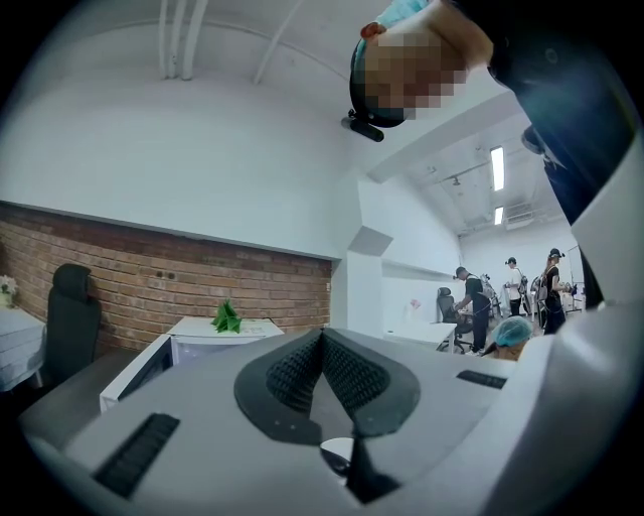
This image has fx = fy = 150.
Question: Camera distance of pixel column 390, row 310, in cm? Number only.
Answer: 161.0

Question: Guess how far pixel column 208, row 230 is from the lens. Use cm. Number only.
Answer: 67.1

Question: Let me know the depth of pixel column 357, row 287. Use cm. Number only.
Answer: 108.7

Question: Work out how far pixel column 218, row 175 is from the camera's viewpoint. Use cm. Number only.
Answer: 73.0

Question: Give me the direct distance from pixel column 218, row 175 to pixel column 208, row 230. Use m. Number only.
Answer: 0.343

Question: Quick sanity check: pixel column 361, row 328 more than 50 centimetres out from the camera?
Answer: yes

